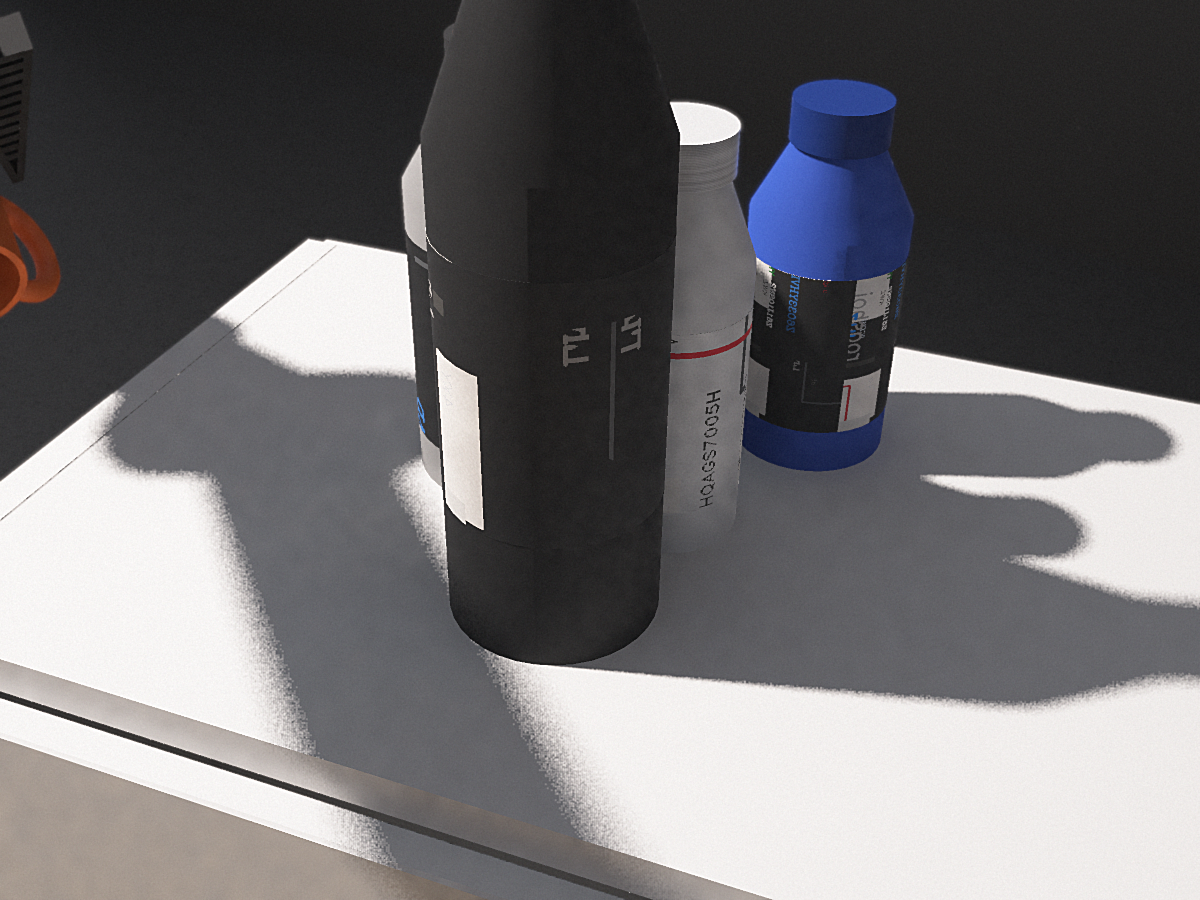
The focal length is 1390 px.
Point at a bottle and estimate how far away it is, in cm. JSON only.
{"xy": [826, 281], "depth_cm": 41.2}
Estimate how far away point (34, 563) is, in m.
0.407
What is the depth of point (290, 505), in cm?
43.2
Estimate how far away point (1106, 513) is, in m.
0.433
